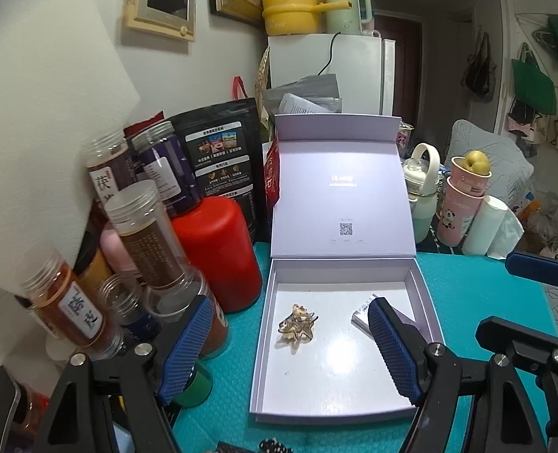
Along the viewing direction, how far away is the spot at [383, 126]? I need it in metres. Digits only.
0.388
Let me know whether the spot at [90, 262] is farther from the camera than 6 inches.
Yes
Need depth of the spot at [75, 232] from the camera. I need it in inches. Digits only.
8.3
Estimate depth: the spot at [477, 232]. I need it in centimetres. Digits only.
37.7
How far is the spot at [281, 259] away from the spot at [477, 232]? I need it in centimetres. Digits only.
39.3
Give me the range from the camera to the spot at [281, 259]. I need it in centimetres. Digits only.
36.0
